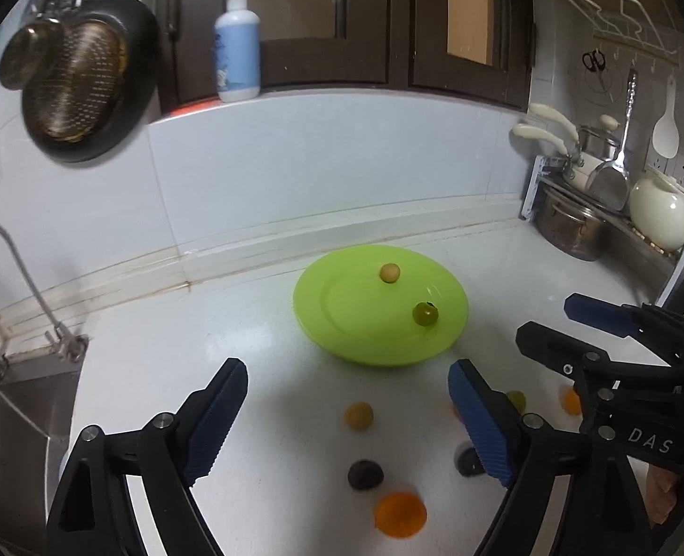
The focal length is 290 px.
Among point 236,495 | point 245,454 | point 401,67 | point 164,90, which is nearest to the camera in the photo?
point 236,495

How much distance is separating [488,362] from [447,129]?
0.367m

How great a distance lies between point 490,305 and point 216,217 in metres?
0.402

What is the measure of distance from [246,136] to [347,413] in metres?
0.339

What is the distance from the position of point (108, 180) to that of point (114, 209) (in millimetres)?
44

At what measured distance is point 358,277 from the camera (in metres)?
0.400

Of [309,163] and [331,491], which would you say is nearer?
[331,491]

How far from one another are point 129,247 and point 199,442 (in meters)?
0.398

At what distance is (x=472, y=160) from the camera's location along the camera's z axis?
1.537 feet

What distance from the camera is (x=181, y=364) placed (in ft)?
0.941

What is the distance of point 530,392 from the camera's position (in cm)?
24.9

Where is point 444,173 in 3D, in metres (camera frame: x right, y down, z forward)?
(0.180, -0.186, 0.467)

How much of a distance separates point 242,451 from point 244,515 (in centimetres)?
6.2

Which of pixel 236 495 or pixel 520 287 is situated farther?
pixel 520 287

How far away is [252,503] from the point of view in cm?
17.5

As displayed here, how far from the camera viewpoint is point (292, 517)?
0.169m

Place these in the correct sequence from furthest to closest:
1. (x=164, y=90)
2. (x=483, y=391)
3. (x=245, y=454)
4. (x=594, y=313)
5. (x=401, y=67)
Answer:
(x=401, y=67)
(x=164, y=90)
(x=245, y=454)
(x=594, y=313)
(x=483, y=391)

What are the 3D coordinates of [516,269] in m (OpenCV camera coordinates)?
(0.294, -0.016, 0.426)

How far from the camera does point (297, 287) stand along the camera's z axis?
0.363 m

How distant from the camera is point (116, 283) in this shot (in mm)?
349

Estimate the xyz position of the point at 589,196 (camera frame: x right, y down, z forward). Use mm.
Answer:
(488, -166, 398)

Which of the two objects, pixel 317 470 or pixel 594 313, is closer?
pixel 594 313

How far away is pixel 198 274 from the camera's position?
0.400 metres
